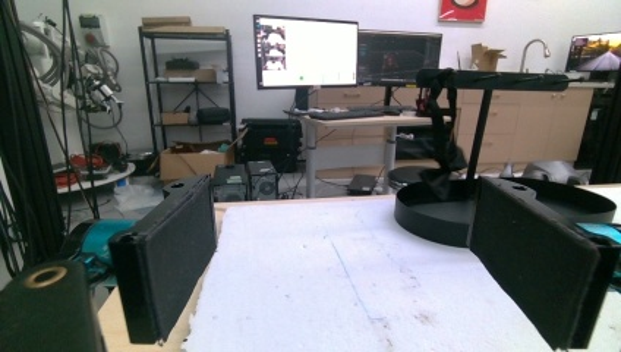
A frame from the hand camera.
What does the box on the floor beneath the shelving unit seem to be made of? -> Brown cardboard.
quick check: the spot at pixel 538,134 or the spot at pixel 434,323 closer to cam? -> the spot at pixel 434,323
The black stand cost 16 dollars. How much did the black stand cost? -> The black stand cost 16 dollars.
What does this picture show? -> It shows a view between two black gripper jaws over a white-topped table, in a cluttered workroom with monitors and shelves behind.
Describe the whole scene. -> Two black gripper jaws frame a table with a white surface, and a black stand with a round base and a crossbar is on the right. Behind it are a desk with monitors, a dark shelving unit, pale wooden cabinets and a faucet. Cables and equipment are scattered around the room.
how far away is the spot at pixel 510,82 from the camera in this shot
Measure in m. -> about 0.44 metres
What depth does the camera see the spot at pixel 79,99 at in m? -> about 2.22 metres
How far does the tray at pixel 437,222 lie from the point of view of this shot in m? -> about 0.35 metres
